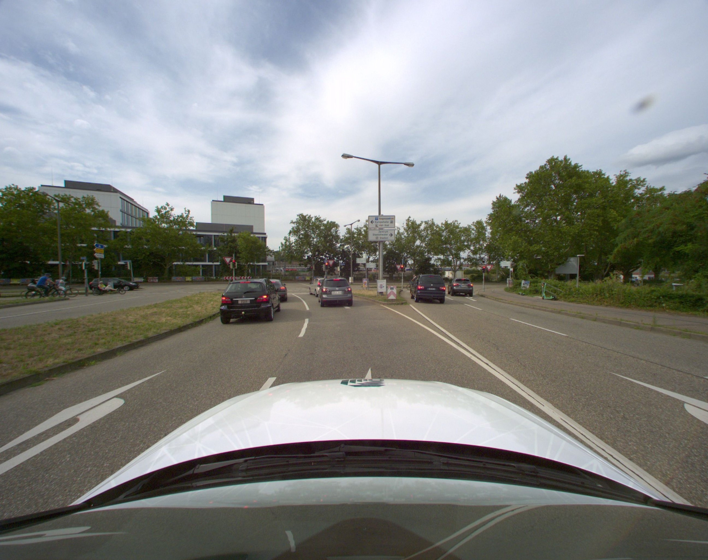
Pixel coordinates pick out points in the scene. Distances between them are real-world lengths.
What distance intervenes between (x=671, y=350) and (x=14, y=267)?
2352 inches

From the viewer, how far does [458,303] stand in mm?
16071

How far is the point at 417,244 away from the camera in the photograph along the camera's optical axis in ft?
216

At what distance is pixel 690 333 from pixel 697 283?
5911 millimetres

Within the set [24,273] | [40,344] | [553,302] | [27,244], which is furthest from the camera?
[24,273]

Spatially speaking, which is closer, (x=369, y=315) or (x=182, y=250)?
(x=369, y=315)

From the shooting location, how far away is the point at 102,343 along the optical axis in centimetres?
610

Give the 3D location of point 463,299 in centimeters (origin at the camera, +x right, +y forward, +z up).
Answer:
(779, 1970, -153)

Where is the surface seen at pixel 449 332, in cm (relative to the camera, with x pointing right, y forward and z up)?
(259, 757, -151)

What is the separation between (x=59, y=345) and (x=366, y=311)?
9.47 metres

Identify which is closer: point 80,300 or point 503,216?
point 80,300

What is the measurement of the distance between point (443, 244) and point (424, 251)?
7.71 m

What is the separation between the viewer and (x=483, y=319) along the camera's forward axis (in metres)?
9.79

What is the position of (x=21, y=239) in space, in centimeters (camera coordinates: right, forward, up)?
(-4698, 3683, 530)

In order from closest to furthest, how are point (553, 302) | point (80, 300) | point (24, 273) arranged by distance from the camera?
point (553, 302), point (80, 300), point (24, 273)

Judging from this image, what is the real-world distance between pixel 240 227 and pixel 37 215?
35193mm

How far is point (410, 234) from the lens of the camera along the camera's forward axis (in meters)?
62.6

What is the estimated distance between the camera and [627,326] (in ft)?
29.3

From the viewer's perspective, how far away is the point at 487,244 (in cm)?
6652

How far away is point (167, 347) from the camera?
6.49 metres

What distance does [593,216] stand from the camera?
3838 cm

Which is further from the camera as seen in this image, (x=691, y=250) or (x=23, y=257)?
(x=23, y=257)

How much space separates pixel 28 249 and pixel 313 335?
53.4 m
